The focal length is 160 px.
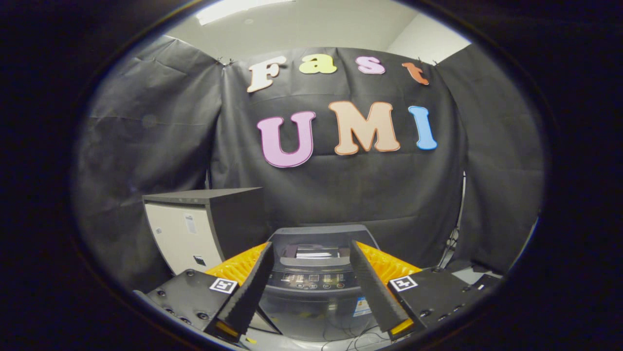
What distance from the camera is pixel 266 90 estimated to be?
0.732m

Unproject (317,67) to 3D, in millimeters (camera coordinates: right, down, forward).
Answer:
(11, -771, 701)

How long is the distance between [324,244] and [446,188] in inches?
30.10

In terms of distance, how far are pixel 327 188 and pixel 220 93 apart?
91.9 centimetres

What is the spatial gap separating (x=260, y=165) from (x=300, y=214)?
0.339 m

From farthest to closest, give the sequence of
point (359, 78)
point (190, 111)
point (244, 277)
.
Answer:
point (359, 78), point (190, 111), point (244, 277)

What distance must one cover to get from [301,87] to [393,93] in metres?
0.513

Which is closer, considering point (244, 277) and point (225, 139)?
point (244, 277)

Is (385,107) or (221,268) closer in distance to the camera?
(221,268)

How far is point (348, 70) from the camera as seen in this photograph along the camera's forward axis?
2.275ft

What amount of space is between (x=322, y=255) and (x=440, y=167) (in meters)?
0.798

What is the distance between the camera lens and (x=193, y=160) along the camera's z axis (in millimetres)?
649

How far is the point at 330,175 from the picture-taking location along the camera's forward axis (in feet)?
2.411

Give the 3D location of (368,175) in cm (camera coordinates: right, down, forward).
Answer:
(24.9, -3.3, 72.3)

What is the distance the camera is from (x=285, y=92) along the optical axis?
724mm

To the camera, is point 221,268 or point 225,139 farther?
point 225,139

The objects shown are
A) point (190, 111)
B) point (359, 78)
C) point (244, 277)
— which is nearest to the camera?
point (244, 277)

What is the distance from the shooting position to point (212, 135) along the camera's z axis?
722 mm

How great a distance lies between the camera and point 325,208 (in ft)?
2.447

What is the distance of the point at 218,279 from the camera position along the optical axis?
62 millimetres

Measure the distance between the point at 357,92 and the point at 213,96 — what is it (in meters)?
0.837

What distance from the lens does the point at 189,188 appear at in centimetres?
64.1

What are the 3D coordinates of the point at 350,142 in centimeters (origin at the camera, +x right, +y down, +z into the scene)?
(16.1, -21.0, 71.4)
